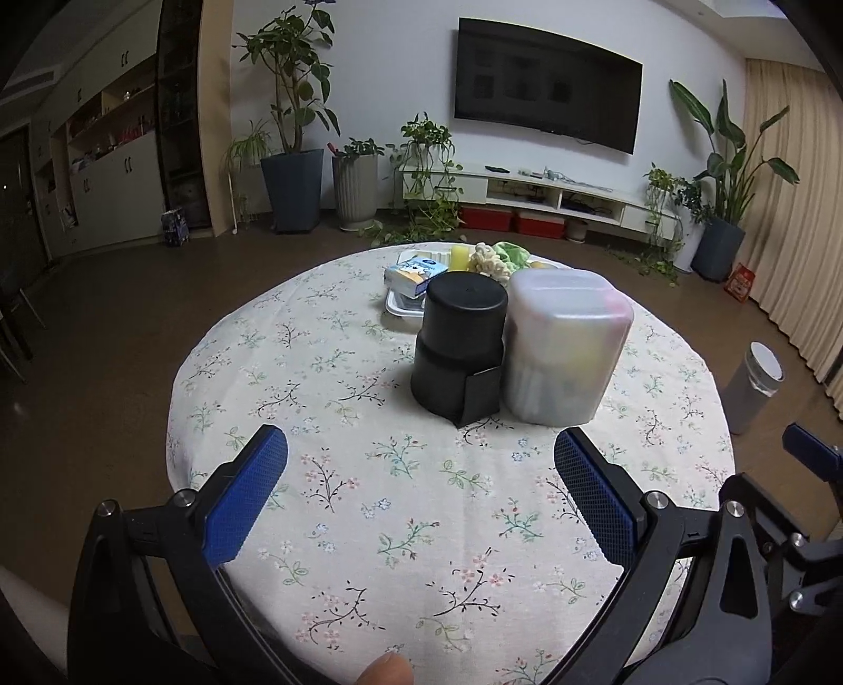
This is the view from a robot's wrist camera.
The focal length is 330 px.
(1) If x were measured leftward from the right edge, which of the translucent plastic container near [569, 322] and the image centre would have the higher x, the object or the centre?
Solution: the centre
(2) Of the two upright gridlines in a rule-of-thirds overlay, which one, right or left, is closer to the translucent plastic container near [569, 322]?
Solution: right
